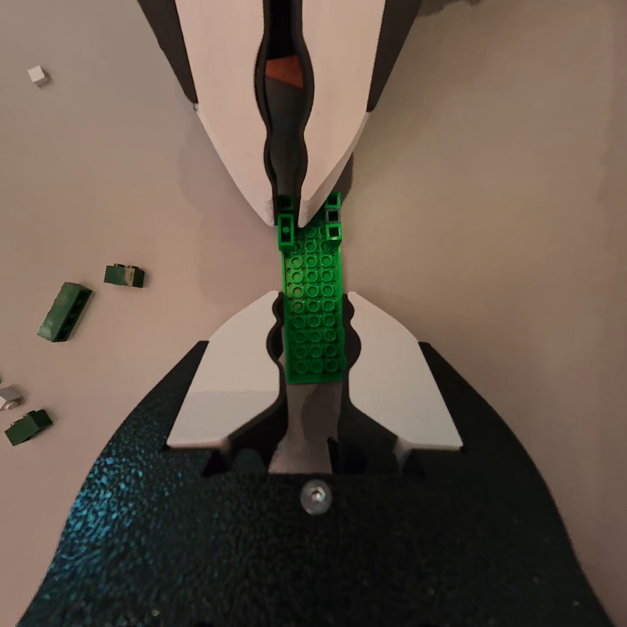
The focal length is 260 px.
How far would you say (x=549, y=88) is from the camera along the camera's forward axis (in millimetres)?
149

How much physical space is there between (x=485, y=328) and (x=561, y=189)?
89 millimetres

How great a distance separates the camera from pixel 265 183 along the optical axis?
4.51 inches

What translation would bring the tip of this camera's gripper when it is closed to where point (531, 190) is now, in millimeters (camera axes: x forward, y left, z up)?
(3, -122, 60)

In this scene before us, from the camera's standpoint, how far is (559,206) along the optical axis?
0.480ft

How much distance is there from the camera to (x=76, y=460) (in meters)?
0.146

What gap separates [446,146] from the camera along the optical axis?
0.149 meters

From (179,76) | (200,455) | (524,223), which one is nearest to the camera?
(200,455)

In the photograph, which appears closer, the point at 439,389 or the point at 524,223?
the point at 439,389

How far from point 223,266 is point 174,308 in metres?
0.036

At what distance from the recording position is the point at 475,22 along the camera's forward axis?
0.495ft

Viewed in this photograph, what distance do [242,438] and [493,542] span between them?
5.2 centimetres

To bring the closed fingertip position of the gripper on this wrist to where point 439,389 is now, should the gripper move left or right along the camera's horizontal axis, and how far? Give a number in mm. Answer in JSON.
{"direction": "right", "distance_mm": 36}

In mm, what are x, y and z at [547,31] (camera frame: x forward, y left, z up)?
(150, -133, 161)

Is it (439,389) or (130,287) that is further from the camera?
(130,287)

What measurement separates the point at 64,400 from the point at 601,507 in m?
0.296

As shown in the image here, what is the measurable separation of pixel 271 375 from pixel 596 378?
0.582 ft

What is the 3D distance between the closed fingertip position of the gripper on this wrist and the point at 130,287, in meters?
0.104

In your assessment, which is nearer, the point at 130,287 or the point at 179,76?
the point at 179,76

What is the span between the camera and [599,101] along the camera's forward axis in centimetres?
14.8

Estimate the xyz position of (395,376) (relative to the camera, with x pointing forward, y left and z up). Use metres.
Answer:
(0.080, -0.025, -0.019)

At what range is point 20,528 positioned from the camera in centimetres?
14.4

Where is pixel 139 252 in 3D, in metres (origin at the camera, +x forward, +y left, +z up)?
(0.150, 0.100, 0.035)

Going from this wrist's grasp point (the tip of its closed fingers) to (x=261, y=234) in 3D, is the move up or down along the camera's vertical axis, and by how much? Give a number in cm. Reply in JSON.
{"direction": "up", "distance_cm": 3.6}

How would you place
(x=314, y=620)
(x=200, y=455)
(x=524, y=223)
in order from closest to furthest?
(x=314, y=620), (x=200, y=455), (x=524, y=223)

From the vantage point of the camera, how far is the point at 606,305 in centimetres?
14.4

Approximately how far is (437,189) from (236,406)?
15.2 centimetres
